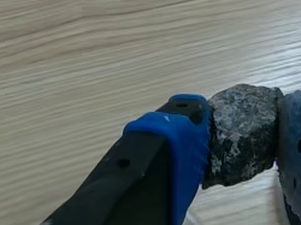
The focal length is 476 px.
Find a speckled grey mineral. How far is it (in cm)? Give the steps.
Location: (242, 134)
Edges: (239, 182), (246, 85)
Span in pixels = √((246 − 239)² + (182 − 85)²) = 97 px
Physical span ≈ 2.8 cm
Distance from the camera = focal length × physical span / span in pixels = 476 × 2.8 / 97 = 13.7 cm
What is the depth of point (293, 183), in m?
0.132
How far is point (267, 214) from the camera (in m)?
0.188
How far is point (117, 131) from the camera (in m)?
0.201
